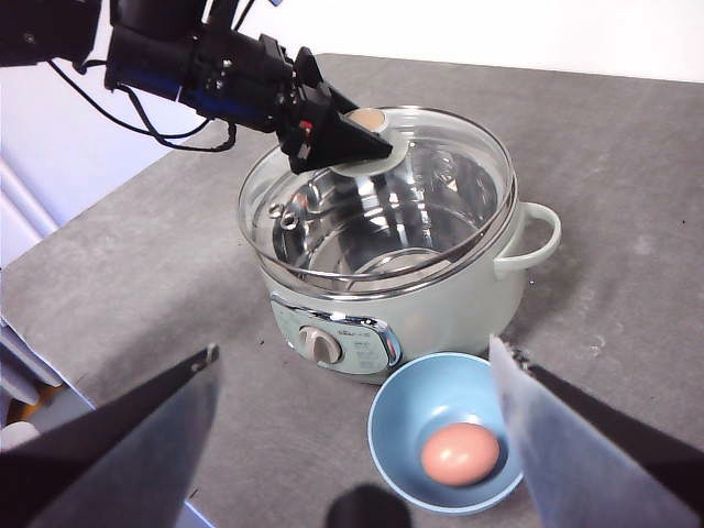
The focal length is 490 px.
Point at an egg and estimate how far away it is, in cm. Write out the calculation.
Pixel: (459, 454)
Edges: (421, 454), (498, 454)
Size in the image = 498 - 421 = 77 px
Physical size: about 5.6 cm
Distance = focal length * physical size / size in the image = 490 * 5.6 / 77 = 35.6 cm
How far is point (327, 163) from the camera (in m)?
0.420
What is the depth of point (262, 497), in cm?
41.0
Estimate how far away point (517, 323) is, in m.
0.473
